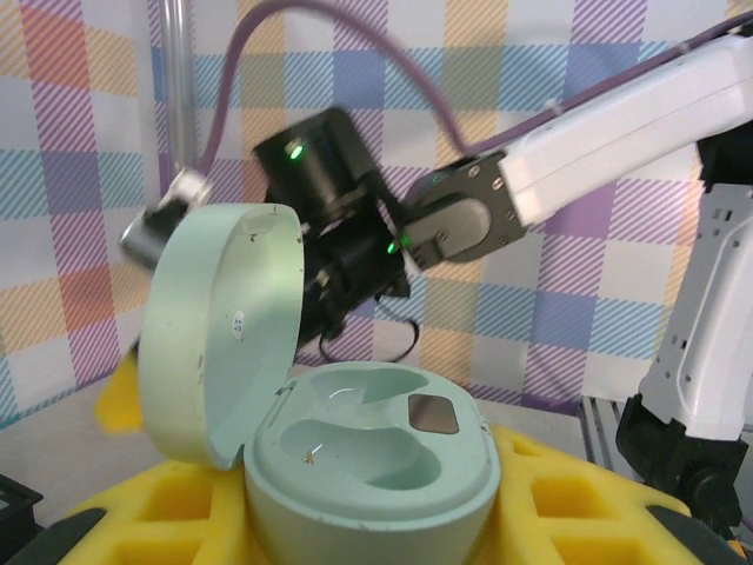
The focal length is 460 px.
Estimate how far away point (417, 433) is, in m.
0.070
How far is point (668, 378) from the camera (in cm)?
37.8
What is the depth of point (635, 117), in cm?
29.4
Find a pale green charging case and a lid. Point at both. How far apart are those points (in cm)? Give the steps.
Pale green charging case: pixel (370, 459), depth ≈ 6.8 cm
Lid: pixel (228, 318), depth ≈ 7.6 cm
Difference across the image ≈ 3.1 cm
Depth difference = 7.6 − 6.8 = 0.8 cm
Straight-line distance = √(difference across the image² + depth difference²) = √(3.1² + 0.8²) = 3.2 cm
